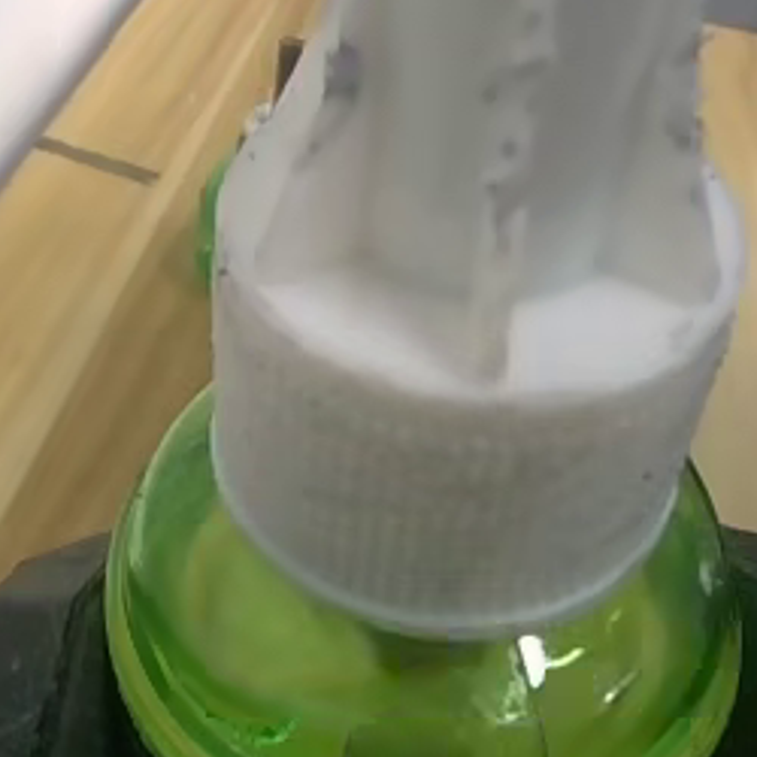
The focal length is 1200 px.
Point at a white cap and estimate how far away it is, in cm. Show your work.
Position in the image: (434, 352)
Endpoints: (222, 193), (722, 193)
Apparent size = 722 - 222 = 500 px
True size ~ 2.5 cm
Distance from the camera = focal length * true size / apparent size = 1200 * 2.5 / 500 = 6.0 cm
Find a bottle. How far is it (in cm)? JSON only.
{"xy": [428, 625], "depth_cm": 6.3}
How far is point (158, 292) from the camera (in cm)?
36.7
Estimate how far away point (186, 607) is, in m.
0.069
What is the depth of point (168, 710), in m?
0.071
